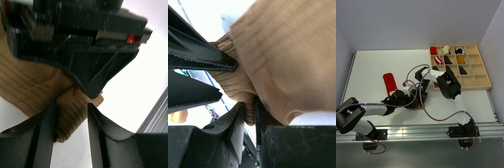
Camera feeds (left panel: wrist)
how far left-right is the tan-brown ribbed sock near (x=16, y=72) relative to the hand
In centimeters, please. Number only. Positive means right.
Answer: -5.7
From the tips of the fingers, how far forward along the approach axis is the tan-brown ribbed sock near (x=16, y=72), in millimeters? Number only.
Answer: 23
